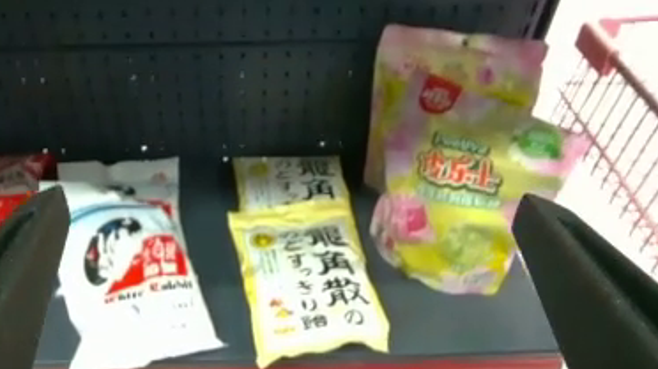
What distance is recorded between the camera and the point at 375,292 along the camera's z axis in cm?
57.7

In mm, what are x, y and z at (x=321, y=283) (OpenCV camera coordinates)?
(-8, 97, 560)

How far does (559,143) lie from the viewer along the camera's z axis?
0.52 meters

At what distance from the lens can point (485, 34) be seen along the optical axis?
2.144 feet

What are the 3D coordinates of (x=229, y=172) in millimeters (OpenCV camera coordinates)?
(-120, -14, 691)

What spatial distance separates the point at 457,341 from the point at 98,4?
479 mm

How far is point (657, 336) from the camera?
3.79 inches

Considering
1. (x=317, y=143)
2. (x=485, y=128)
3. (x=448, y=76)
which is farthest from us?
(x=317, y=143)

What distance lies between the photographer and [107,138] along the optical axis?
2.167ft

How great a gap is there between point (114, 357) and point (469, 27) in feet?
1.59

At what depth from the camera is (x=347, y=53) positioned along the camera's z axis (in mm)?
644

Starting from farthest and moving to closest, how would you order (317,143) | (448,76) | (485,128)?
(317,143)
(448,76)
(485,128)

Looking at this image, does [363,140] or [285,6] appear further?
[363,140]

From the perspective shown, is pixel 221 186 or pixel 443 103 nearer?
pixel 443 103

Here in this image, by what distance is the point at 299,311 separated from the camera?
0.54 metres

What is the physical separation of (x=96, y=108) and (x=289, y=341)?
344 millimetres

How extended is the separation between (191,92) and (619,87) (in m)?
0.44

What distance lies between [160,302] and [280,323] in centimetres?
11.1

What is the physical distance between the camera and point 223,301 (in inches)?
21.68

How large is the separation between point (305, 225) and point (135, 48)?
0.26m

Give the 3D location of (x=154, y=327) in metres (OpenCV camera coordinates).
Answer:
(-0.151, 0.125, 0.482)

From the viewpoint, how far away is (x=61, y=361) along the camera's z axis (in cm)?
47.9
